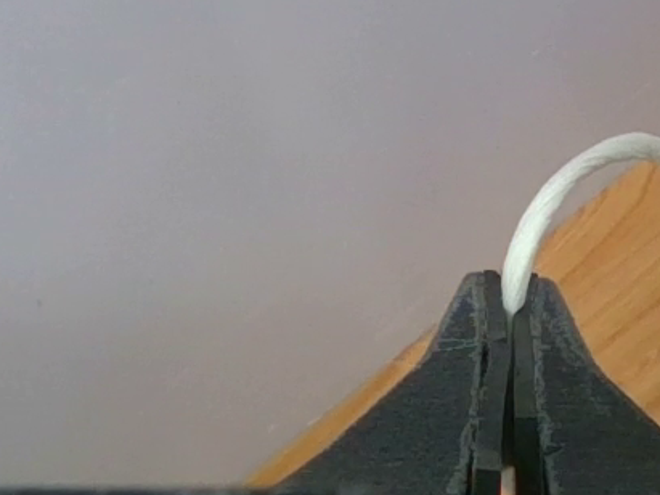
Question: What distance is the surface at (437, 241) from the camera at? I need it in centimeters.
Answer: Maybe 53.7 cm.

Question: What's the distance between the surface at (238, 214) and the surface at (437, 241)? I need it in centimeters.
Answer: It comes to 11.7 cm.

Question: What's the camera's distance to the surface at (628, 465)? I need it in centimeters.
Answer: 8.0 cm or so.

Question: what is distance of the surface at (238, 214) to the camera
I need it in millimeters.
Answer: I'd estimate 468 mm.

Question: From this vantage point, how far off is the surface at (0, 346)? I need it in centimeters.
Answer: It's roughly 46.6 cm from the lens.

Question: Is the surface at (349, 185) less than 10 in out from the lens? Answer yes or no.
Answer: no

